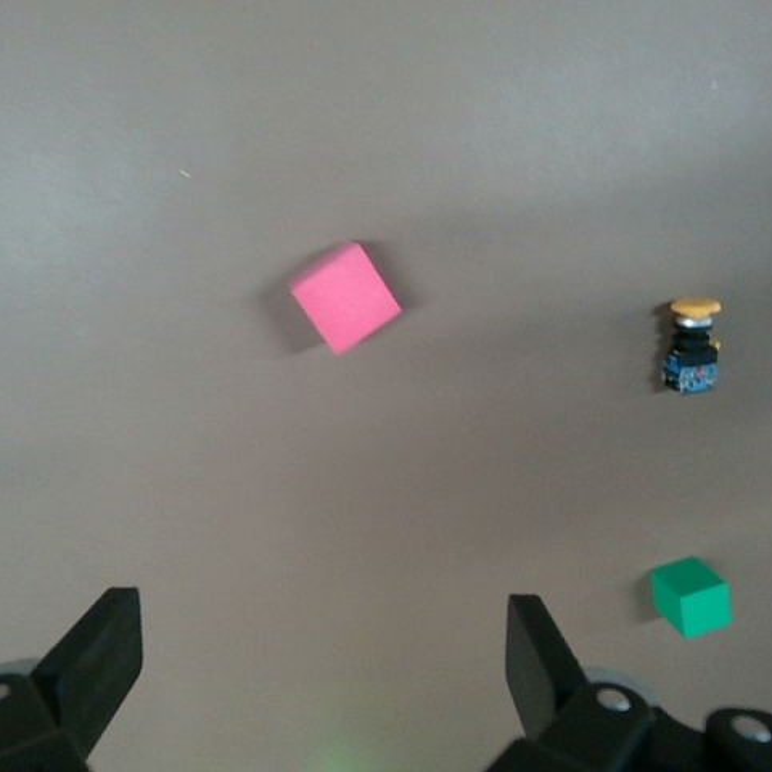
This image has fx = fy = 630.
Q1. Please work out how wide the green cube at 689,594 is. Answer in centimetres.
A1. about 6.9 centimetres

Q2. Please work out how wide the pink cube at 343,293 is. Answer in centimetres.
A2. about 5.8 centimetres

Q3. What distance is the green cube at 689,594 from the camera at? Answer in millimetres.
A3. about 589 millimetres

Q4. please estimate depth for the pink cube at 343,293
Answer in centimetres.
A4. about 45.4 centimetres

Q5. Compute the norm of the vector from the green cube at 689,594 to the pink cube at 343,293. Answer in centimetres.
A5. about 44.0 centimetres

